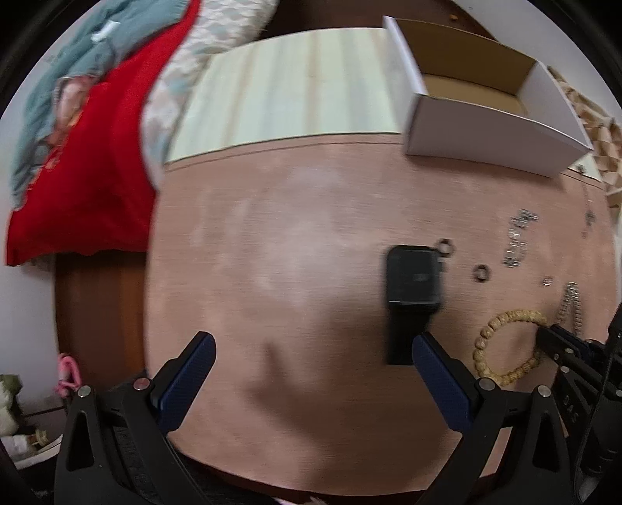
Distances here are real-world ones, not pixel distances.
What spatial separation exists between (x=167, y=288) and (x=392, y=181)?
218mm

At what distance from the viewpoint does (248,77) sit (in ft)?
0.69

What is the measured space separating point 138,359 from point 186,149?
896 millimetres

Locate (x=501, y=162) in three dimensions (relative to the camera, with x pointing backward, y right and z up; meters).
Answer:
(-0.149, 0.169, 0.091)

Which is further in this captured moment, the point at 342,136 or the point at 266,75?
the point at 266,75

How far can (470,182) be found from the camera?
15.8 cm

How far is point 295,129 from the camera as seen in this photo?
18.9 cm

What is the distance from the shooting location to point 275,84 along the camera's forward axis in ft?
0.66

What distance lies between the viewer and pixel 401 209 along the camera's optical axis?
16.6 centimetres

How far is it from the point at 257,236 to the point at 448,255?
147mm

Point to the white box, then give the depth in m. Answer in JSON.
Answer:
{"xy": [486, 127], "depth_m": 0.115}

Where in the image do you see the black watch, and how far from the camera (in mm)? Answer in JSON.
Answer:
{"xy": [413, 278], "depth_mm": 117}

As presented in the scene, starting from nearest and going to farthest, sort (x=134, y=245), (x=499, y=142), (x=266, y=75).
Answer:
1. (x=499, y=142)
2. (x=266, y=75)
3. (x=134, y=245)

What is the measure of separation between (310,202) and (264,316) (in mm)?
93

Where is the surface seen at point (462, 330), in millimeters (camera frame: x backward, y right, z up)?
(-147, 112, -50)

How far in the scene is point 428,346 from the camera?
0.09 metres

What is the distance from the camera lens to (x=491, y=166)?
15.6 cm

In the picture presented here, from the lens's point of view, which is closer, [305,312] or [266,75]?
[305,312]

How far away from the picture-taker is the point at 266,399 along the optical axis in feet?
0.55
